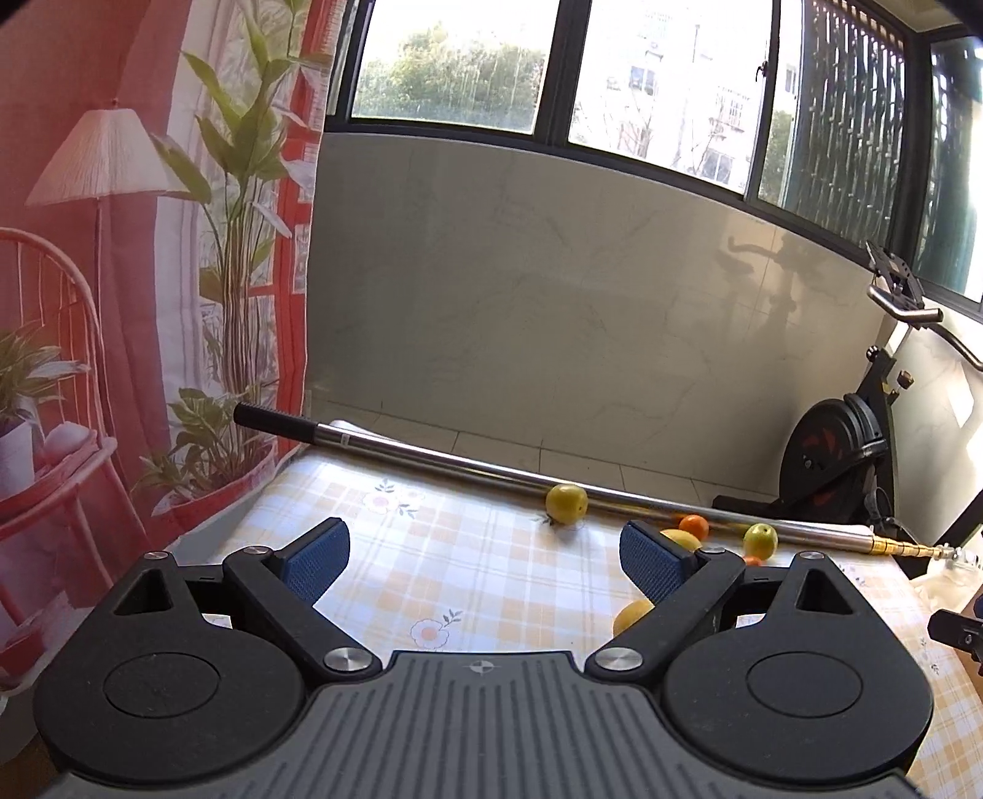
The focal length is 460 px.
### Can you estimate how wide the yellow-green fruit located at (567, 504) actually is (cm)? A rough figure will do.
Maybe 5 centimetres.

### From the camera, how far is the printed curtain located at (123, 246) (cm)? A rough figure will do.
It's about 46 centimetres away.

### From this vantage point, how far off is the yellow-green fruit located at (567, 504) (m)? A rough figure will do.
I'd estimate 0.51 metres.

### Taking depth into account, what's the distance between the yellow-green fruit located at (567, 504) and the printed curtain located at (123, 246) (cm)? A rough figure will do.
Somewhere around 68 centimetres.

